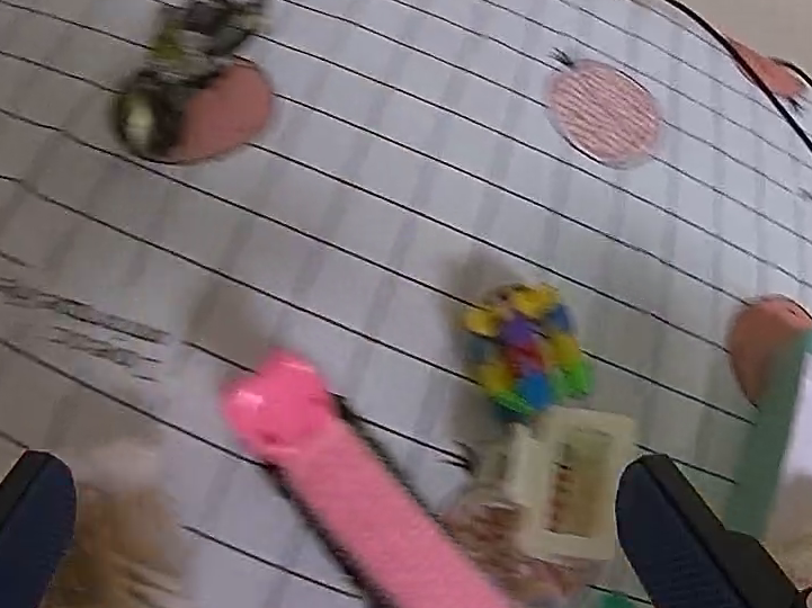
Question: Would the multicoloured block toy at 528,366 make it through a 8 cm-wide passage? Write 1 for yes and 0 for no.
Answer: 1

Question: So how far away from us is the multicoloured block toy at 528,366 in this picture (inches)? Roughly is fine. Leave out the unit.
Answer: 9

